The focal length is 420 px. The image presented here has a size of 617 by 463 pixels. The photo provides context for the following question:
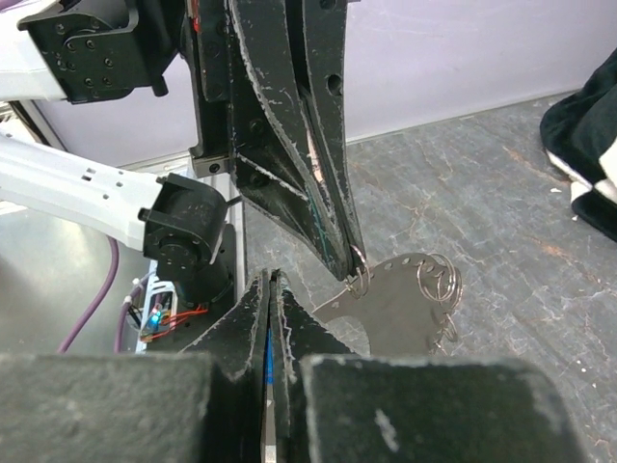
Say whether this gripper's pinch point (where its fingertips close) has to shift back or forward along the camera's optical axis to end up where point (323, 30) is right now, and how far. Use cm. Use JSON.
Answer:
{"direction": "forward", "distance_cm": 2.1}

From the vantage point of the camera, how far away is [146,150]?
702 mm

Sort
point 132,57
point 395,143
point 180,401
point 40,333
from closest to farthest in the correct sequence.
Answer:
point 180,401 < point 132,57 < point 40,333 < point 395,143

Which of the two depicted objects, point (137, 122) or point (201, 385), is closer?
point (201, 385)

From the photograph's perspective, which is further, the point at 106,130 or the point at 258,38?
the point at 106,130

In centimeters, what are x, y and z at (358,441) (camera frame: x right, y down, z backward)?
(0.3, 1.5, -2.9)

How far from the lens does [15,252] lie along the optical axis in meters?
0.597

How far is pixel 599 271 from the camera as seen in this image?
43.5 cm

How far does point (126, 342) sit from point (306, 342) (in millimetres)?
440

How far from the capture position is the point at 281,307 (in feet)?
0.344

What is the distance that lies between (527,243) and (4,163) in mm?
528

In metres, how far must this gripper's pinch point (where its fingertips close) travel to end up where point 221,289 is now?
0.328

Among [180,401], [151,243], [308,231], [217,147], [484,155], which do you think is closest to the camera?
[180,401]

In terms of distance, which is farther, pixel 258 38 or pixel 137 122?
pixel 137 122

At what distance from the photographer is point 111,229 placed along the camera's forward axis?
0.379m

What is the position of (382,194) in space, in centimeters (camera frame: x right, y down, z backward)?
(9.6, -4.9, -56.3)

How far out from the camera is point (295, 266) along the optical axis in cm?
50.1

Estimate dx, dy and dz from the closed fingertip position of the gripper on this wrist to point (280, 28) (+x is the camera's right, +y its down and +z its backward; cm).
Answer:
(0.3, -9.6, -1.3)

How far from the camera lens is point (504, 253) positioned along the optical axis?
0.468 metres

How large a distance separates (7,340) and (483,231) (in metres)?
0.589

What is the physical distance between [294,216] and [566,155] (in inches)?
17.66

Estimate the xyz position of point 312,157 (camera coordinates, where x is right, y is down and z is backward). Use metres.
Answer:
(0.001, -0.030, -0.173)

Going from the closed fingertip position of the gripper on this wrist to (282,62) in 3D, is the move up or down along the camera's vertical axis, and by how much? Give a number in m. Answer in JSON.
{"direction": "up", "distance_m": 0.085}

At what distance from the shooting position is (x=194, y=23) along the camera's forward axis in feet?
0.545

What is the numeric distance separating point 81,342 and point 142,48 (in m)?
0.371

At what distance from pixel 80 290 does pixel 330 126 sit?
0.479 m

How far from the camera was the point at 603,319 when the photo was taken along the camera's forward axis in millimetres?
401
